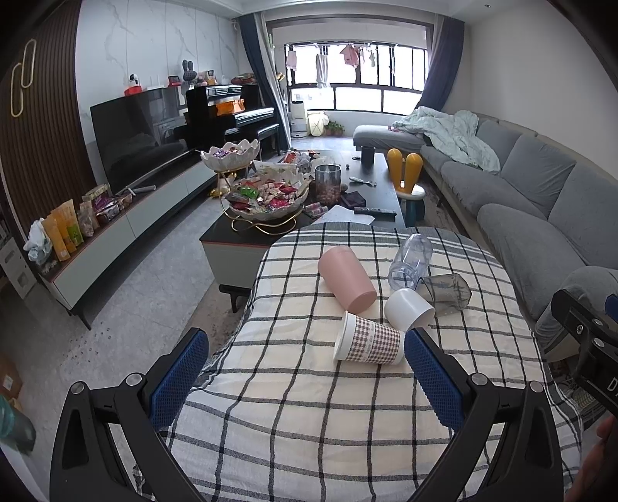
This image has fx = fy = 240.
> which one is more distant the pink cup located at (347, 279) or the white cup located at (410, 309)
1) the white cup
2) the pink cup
2
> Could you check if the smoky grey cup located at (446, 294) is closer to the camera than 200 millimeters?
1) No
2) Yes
1
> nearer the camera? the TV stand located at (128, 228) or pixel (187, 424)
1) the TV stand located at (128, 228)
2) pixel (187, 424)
2
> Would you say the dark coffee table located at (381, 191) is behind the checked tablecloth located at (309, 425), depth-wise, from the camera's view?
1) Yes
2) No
1
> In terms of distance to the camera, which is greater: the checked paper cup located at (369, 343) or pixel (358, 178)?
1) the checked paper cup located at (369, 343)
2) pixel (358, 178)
2
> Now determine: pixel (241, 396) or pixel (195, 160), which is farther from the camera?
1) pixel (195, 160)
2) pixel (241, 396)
1
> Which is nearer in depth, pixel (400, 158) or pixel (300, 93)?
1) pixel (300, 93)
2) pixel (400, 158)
2
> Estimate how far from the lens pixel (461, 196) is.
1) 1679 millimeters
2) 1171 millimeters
2
